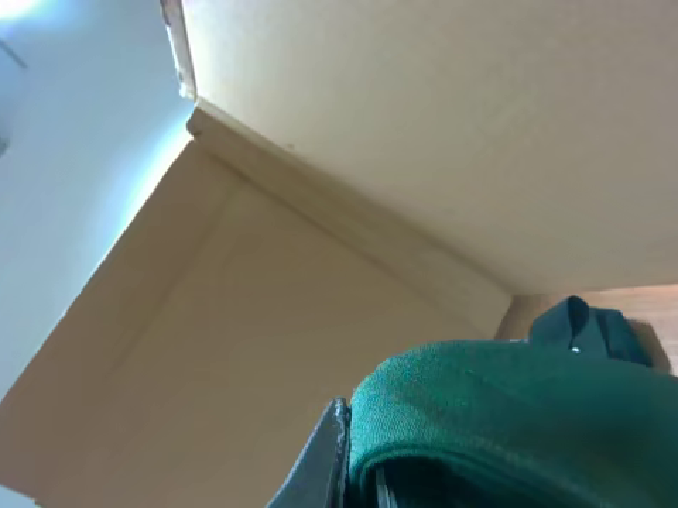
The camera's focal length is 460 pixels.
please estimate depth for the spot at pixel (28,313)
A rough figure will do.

About 221 cm

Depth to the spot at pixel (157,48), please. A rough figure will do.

About 245 cm

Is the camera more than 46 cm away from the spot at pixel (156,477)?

Yes

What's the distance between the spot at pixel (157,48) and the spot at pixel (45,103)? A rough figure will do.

About 61 cm

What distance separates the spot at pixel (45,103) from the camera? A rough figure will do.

About 234 cm

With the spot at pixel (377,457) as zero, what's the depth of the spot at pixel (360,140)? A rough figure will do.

About 62 cm

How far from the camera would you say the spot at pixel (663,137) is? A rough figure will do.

About 39 cm

